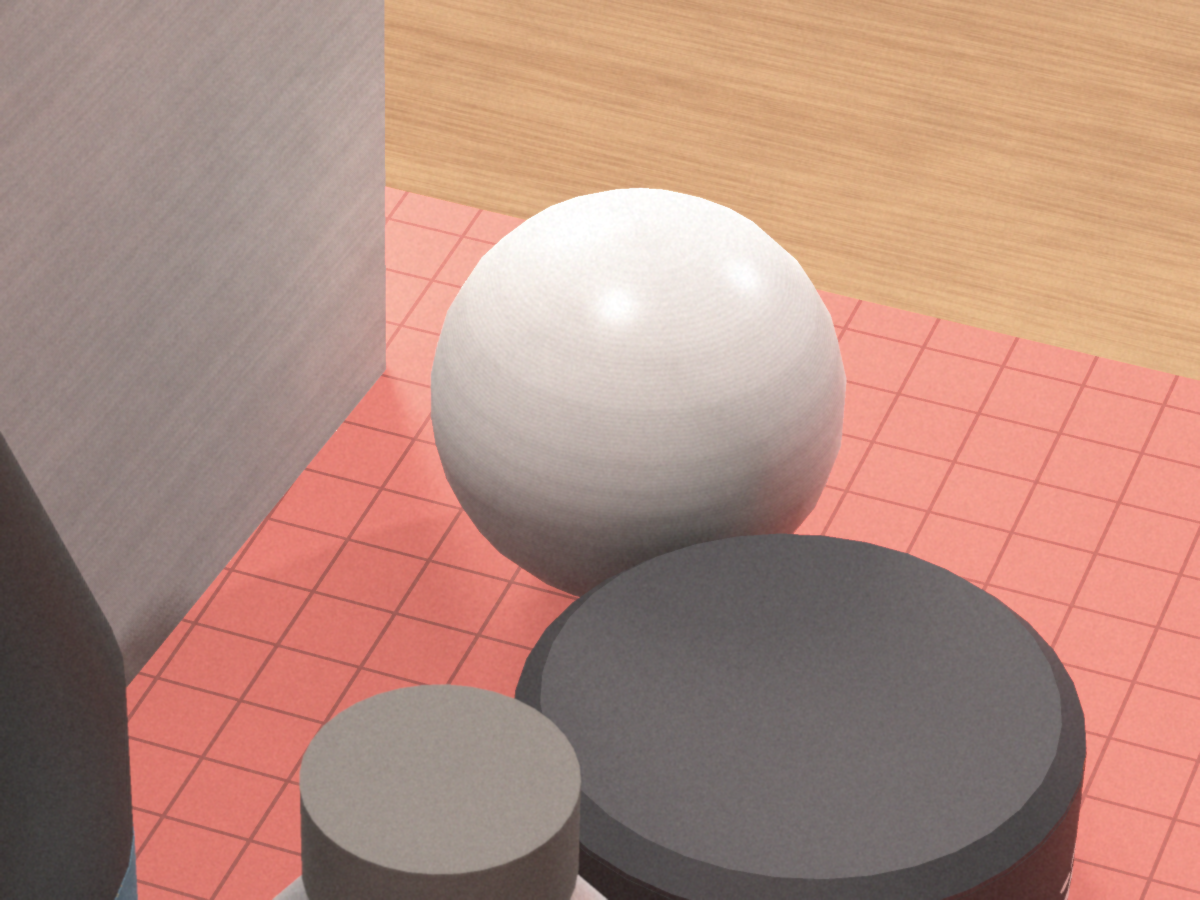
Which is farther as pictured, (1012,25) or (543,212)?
(1012,25)

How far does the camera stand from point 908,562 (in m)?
0.71

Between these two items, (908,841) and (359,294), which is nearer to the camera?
(908,841)

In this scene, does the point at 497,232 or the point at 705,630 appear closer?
the point at 705,630

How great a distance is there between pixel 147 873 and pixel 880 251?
1490mm

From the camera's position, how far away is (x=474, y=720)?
49.9 cm

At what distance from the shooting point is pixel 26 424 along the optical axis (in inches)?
26.44

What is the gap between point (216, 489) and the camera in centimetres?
74.4

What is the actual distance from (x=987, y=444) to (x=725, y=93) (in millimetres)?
1492

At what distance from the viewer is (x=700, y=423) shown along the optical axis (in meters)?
0.71

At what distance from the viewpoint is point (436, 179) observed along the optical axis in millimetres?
2205

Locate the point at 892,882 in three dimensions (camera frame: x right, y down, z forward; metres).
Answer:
(0.041, 0.061, 0.653)

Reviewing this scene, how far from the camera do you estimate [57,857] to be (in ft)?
1.68

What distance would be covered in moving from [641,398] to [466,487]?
37mm

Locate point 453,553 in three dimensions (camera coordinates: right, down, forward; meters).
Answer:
(-0.024, 0.017, 0.761)

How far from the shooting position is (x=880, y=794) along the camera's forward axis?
2.183ft

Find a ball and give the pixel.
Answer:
(634, 386)

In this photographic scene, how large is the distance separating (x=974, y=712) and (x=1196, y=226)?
1534mm
